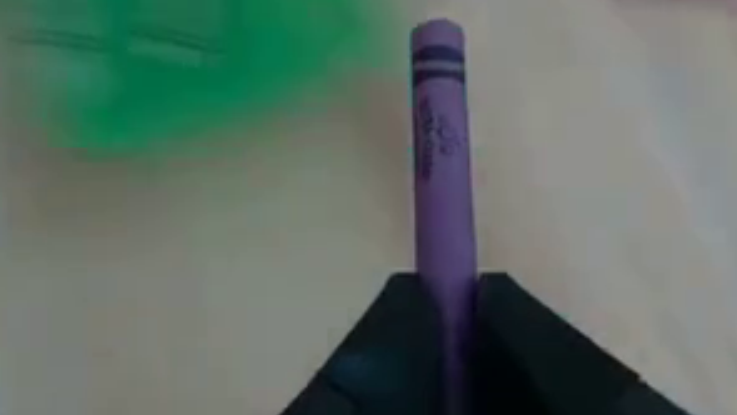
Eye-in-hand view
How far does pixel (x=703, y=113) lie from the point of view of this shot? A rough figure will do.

Pixel (x=703, y=113) has a depth from the camera of 37 centimetres.

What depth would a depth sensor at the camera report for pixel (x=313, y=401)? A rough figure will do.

The image puts pixel (x=313, y=401) at a depth of 7 centimetres.

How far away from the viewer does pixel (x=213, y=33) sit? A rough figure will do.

The estimated depth of pixel (x=213, y=33) from the camera is 31 centimetres.

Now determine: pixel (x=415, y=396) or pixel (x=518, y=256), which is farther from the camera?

Seen from the camera, of pixel (x=415, y=396) and pixel (x=518, y=256) the further one is pixel (x=518, y=256).

